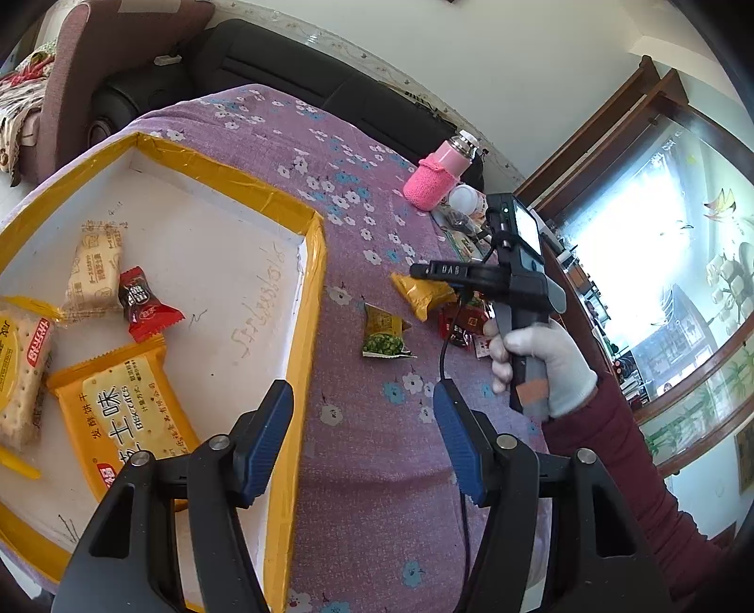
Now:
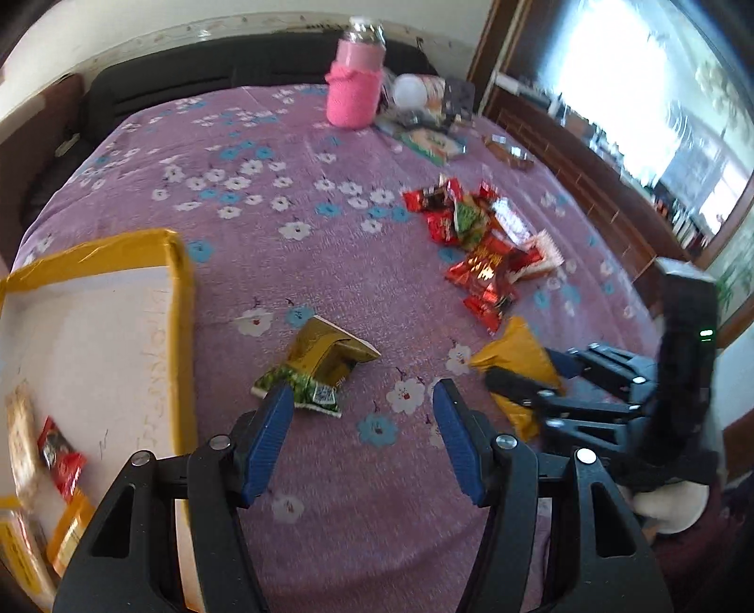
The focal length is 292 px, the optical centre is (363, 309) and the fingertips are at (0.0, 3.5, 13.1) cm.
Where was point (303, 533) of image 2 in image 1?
[336, 435]
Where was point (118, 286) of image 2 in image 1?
[245, 220]
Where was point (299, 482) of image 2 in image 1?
[343, 400]
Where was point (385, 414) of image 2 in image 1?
[399, 386]
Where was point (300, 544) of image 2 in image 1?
[333, 443]
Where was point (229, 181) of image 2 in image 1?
[335, 197]
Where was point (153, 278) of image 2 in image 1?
[278, 233]
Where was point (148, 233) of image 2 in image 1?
[299, 203]
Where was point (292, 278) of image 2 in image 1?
[365, 284]
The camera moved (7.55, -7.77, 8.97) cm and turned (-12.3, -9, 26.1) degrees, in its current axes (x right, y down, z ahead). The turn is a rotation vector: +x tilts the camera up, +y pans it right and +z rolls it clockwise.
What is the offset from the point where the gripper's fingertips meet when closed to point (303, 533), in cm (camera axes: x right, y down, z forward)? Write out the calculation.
In image 1: (336, 435)
Lens distortion: too large to triangulate
Depth by eye ≈ 11.8 cm
Right of the camera ≈ -3.2 cm
Down from the camera ≈ 11.8 cm
From the fingertips = (right, down, depth) - fingertips = (-3.2, 11.8, 11.8) - (0.0, 3.5, 13.1) = (-3.2, 8.3, -1.3) cm
Between the fingers? no
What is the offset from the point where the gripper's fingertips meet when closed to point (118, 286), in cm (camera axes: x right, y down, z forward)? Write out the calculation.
In image 1: (245, 220)
Lens distortion: too large to triangulate
Depth by eye ≈ 16.8 cm
Right of the camera ≈ -19.1 cm
Down from the camera ≈ -1.8 cm
From the fingertips = (right, down, depth) - fingertips = (-19.1, -1.8, 16.8) - (0.0, 3.5, 13.1) = (-19.1, -5.3, 3.7) cm
Between the fingers? no
